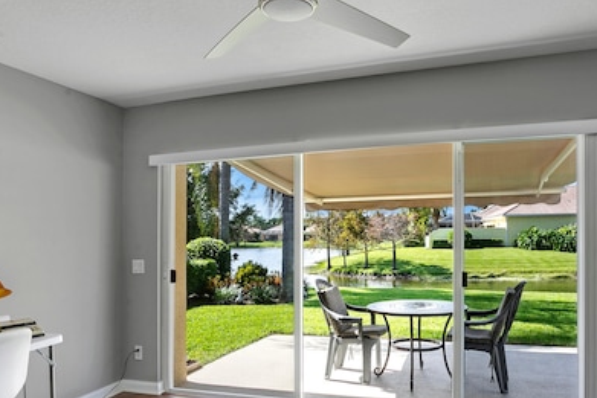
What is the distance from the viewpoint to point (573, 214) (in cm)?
332

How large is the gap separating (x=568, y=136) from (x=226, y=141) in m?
2.69

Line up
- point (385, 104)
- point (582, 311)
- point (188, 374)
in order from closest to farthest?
point (582, 311)
point (385, 104)
point (188, 374)

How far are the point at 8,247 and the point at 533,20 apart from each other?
12.4 ft

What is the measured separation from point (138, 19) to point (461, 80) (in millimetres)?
2200

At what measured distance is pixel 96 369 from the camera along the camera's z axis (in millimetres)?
4194

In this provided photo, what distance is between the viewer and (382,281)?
433 cm

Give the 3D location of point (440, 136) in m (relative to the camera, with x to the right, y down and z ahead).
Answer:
(1.06, -0.45, 3.56)

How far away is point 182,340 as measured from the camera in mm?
4490

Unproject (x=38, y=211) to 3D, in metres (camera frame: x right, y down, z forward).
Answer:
(-1.96, 0.11, 3.84)

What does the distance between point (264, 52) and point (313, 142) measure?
0.82 metres

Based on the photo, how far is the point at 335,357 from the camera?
4.31 meters

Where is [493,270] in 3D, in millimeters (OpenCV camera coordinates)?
(1480, 543, 3506)

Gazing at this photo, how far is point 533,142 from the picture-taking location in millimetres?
3442

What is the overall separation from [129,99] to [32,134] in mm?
921

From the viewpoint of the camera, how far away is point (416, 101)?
368 cm

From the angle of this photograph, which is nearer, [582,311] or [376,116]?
[582,311]

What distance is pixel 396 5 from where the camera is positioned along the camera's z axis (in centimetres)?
273

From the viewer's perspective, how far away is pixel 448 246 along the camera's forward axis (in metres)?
3.74

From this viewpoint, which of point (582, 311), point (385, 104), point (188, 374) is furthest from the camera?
point (188, 374)

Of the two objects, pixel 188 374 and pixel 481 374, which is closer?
pixel 481 374

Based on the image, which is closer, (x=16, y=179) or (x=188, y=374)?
(x=16, y=179)

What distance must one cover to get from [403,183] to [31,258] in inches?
121
